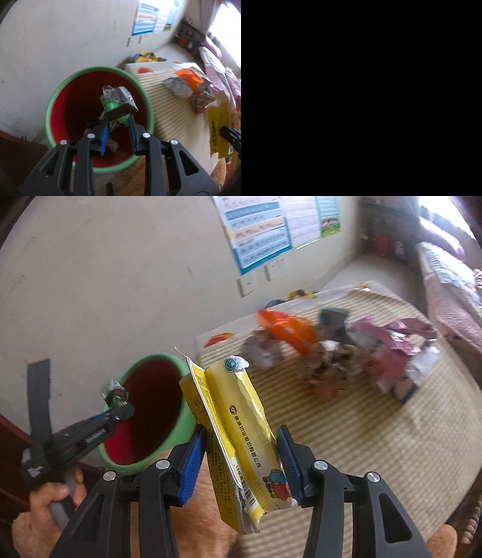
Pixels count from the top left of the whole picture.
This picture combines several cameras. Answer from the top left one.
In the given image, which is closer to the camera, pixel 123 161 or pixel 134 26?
pixel 123 161

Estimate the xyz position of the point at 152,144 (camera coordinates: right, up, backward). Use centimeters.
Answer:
(2.5, -3.9, -6.1)

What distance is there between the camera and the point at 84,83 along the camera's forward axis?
9.81 inches

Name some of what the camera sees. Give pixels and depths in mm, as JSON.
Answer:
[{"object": "white box", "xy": [150, 67], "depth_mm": 317}]

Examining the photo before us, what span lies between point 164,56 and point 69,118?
1.474m

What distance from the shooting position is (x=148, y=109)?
0.638 ft

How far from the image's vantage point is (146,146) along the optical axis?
0.213 ft

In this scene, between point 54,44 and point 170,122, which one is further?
point 54,44

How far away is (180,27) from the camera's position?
1.473 metres

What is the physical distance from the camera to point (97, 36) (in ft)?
1.258

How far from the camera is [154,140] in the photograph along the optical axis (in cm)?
6.5

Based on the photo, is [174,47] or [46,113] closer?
[46,113]

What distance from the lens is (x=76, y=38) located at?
30.8 cm

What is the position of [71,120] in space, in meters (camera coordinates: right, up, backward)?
(-0.160, -0.086, -0.269)

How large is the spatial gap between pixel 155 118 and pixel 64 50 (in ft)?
1.350

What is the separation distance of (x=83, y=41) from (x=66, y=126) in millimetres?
356

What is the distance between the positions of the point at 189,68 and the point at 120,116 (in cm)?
49.4

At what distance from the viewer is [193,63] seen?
427mm
